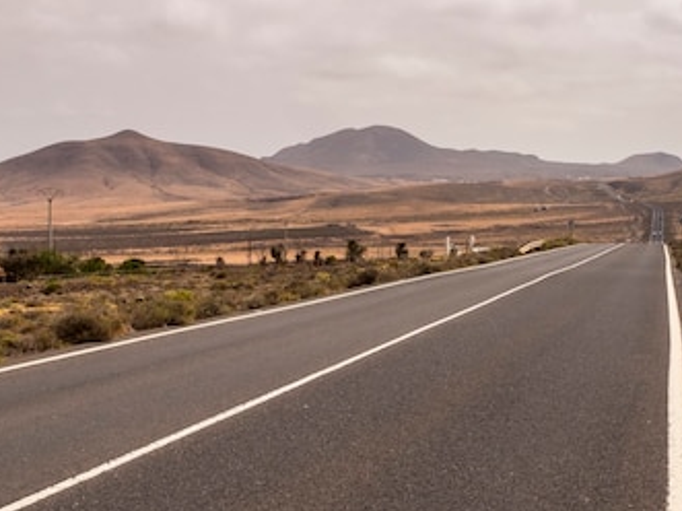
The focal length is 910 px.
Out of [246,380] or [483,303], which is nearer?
[246,380]

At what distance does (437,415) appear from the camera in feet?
28.6

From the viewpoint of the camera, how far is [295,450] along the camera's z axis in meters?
7.31

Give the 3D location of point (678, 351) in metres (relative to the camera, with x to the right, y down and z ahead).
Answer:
(4.96, 1.42, 13.63)

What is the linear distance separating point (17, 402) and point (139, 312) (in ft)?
28.9

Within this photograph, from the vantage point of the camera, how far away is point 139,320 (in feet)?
56.8

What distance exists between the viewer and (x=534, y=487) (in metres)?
6.33

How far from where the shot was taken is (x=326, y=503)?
232 inches

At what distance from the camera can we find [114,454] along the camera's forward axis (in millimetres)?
7121

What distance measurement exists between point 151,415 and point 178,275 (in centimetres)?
4633

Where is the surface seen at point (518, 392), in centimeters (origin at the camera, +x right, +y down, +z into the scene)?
(190, 148, 988)

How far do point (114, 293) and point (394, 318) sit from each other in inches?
888

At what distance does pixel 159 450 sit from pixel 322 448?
1.31m

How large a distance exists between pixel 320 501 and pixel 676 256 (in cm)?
4803

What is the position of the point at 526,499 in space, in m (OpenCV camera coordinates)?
(1.22, 1.61, 6.03)

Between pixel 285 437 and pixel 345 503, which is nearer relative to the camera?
pixel 345 503

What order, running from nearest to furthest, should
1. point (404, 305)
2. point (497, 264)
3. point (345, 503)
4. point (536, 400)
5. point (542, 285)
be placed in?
point (345, 503) < point (536, 400) < point (404, 305) < point (542, 285) < point (497, 264)

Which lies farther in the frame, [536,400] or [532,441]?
[536,400]

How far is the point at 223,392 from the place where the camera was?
9817 millimetres

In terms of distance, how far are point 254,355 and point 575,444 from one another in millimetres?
6035

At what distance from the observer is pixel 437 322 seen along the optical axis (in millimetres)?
16808

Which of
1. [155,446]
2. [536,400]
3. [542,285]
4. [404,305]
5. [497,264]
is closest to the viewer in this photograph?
[155,446]

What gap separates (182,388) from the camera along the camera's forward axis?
33.2ft
